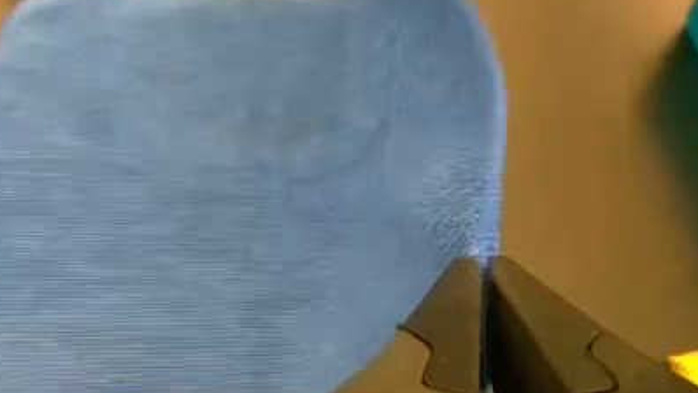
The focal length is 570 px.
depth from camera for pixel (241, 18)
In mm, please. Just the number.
314
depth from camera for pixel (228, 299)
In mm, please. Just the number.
213
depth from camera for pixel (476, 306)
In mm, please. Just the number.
81
